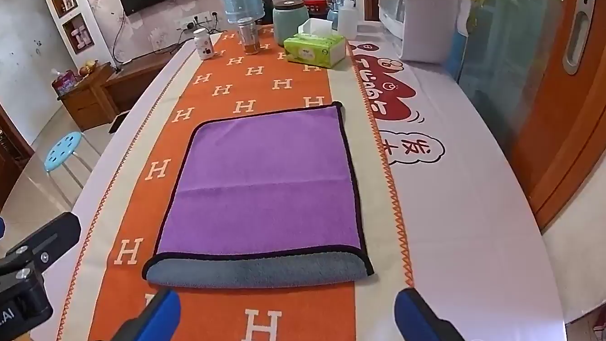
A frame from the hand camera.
How broad is the purple towel at pixel 264,205, in mm?
Answer: about 294 mm
depth of the purple towel at pixel 264,205
Give it in mm.
Answer: about 395 mm
